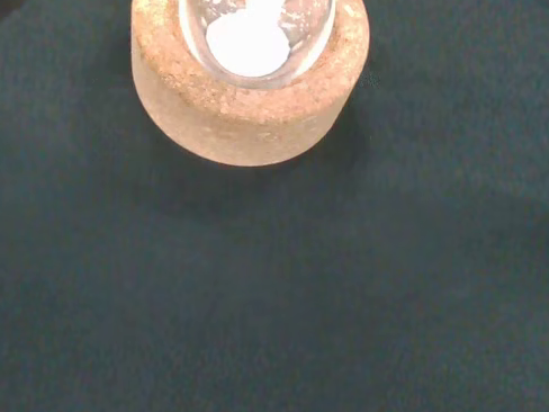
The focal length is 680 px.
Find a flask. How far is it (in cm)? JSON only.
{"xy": [253, 32], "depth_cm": 22.1}
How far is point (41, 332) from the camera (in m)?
0.209
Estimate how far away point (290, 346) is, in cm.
22.0
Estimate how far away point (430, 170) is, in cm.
25.0
